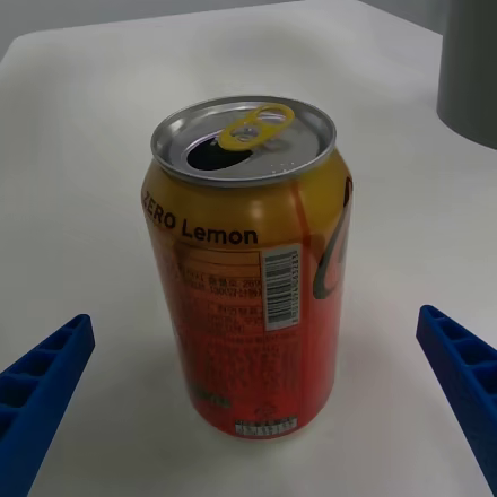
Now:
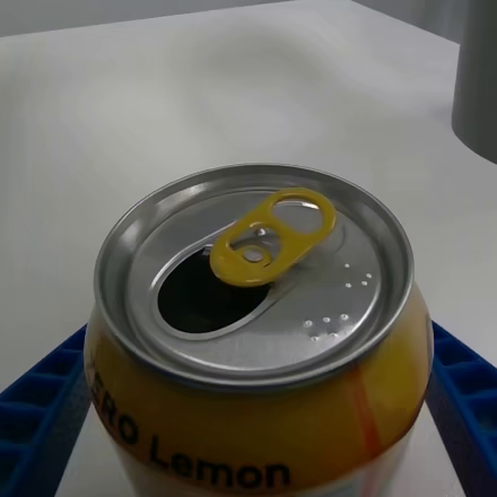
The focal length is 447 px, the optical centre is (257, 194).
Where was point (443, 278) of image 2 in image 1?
[411, 227]
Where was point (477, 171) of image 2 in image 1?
[453, 146]
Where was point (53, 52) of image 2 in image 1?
[81, 44]
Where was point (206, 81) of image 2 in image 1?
[218, 71]
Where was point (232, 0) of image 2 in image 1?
[247, 0]
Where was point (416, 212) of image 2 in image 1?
[395, 178]
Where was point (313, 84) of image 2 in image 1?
[316, 74]
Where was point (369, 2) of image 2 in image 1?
[381, 4]
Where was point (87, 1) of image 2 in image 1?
[109, 0]
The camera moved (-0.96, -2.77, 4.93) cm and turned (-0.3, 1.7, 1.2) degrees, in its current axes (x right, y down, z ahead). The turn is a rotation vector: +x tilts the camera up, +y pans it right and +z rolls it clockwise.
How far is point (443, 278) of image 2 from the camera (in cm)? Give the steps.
Same point in image 1: (411, 227)
Lens distortion: small
Without the rotation = (411, 227) rotated by (0.3, -1.7, -1.2) degrees = (397, 221)
Disparity in y = 221 − 278 = -57 px
Pixels from centre = 221 − 194 = 27 px
Depth = (focal length × move down − pixels from centre × move ahead) ÷ disparity = (447 × (-2.77) − 27 × 4.93) ÷ (-57) = (-1238.19 − 133.11) ÷ (-57) = -1371.3 ÷ (-57) = 24.1 cm
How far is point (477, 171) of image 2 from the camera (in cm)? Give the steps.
Same point in image 1: (453, 146)
Lens distortion: small
Without the rotation = (453, 146) rotated by (0.3, -1.7, -1.2) degrees = (436, 140)
Disparity in x = 436 − 477 = -41 px
Pixels from centre = 436 − 257 = 179 px
Depth = (focal length × move right − pixels from centre × move ahead) ÷ disparity = (447 × (-0.96) − 179 × 4.93) ÷ (-41) = (-429.12 − 882.47) ÷ (-41) = -1311.59 ÷ (-41) = 32.0 cm
